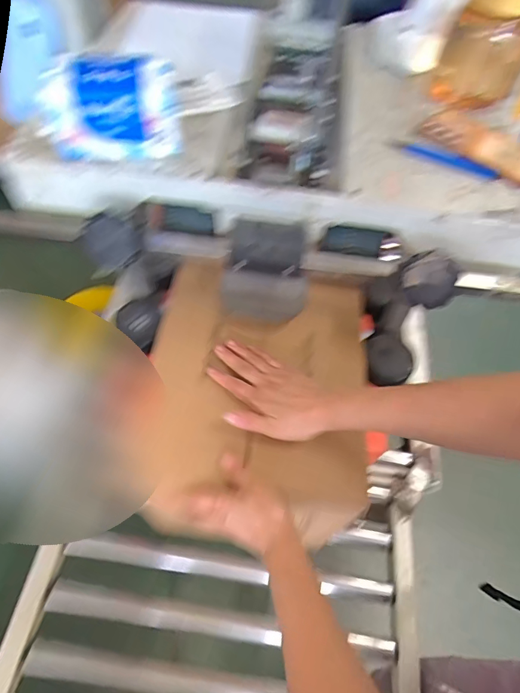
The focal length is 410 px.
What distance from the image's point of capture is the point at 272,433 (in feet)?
1.44

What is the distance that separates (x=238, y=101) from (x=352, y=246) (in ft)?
0.91

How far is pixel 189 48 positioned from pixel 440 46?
1.572ft

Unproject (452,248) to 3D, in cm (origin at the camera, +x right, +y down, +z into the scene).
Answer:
(24.7, -12.5, 53.0)

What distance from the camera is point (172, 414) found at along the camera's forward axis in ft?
2.68

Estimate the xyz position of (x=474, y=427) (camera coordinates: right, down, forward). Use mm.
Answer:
(184, 69, 355)

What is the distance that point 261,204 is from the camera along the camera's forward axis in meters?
0.52

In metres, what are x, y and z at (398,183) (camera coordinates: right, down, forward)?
(0.175, -0.205, 0.521)

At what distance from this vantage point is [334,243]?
548 millimetres

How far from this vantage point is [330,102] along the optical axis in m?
0.61

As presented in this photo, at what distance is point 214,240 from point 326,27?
52.5 centimetres

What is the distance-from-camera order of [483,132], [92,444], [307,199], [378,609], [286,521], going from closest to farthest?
[286,521] → [307,199] → [483,132] → [378,609] → [92,444]

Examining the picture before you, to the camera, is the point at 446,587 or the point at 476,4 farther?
the point at 446,587

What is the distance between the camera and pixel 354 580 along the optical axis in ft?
2.17

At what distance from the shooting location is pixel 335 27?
73.2cm

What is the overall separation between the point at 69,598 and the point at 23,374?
1.365ft

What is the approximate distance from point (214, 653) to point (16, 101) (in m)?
0.93

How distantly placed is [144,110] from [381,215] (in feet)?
0.99

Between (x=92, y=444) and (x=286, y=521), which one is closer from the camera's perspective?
(x=286, y=521)

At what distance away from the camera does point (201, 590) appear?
640mm

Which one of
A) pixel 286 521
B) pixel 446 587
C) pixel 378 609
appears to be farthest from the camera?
pixel 446 587

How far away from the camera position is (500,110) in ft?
2.11
